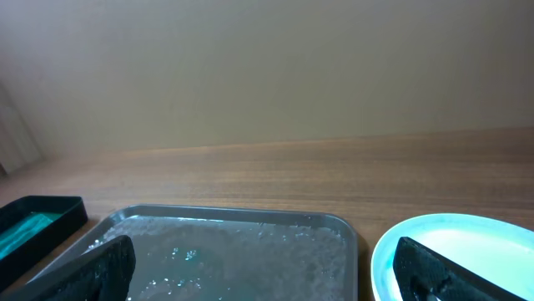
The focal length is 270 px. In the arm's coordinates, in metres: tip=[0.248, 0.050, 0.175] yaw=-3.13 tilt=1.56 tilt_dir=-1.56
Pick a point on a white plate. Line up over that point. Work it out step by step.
White plate: pixel (488, 245)
Going straight down, the gripper lands: below the picture
Offset right in the picture ≈ 0.207 m
Offset up in the picture ≈ 0.142 m
Picture right, in the arm's axes = (cos(yaw), sin(yaw)) = (cos(-3.13), sin(-3.13)) = (-1.000, -0.012)
Picture up, in the arm's axes = (-sin(yaw), cos(yaw)) = (0.012, -1.000)
Move = offset right × picture right + offset up × picture up = 0.207 × (-1.000, -0.012) + 0.142 × (0.012, -1.000) = (-0.205, -0.144) m
New position = tip + move = (0.248, 0.050) + (-0.205, -0.144) = (0.043, -0.094) m
Distance to move = √((-0.205)² + (-0.144)²) = 0.251 m
Lined up before moving (within 0.02 m)? 0.251 ≥ 0.02, so no
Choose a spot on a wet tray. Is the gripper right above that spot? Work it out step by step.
Wet tray: pixel (218, 253)
Going straight down, the gripper lands: below the picture
Offset right in the picture ≈ -0.095 m
Offset up in the picture ≈ 0.190 m
Picture right, in the arm's axes = (cos(yaw), sin(yaw)) = (cos(-3.13), sin(-3.13)) = (-1.000, -0.012)
Picture up, in the arm's axes = (-sin(yaw), cos(yaw)) = (0.012, -1.000)
Move = offset right × picture right + offset up × picture up = -0.095 × (-1.000, -0.012) + 0.190 × (0.012, -1.000) = (0.097, -0.189) m
New position = tip + move = (0.248, 0.050) + (0.097, -0.189) = (0.345, -0.139) m
Distance to move = √(0.097² + (-0.189)²) = 0.212 m
Lined up (within 0.02 m)? 0.212 ≥ 0.02, so no
